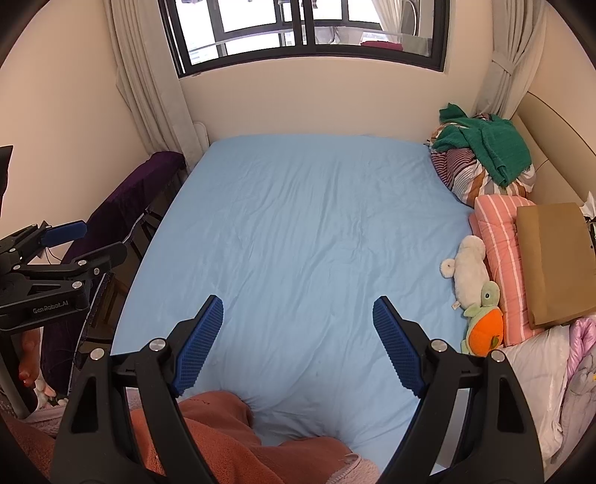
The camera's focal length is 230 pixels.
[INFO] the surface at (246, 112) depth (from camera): 122.2 cm
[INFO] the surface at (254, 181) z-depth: 105.4 cm
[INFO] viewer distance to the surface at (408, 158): 108.8 cm
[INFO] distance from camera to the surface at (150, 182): 104.4 cm
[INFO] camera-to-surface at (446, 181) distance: 93.4 cm
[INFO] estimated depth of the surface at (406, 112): 106.0 cm
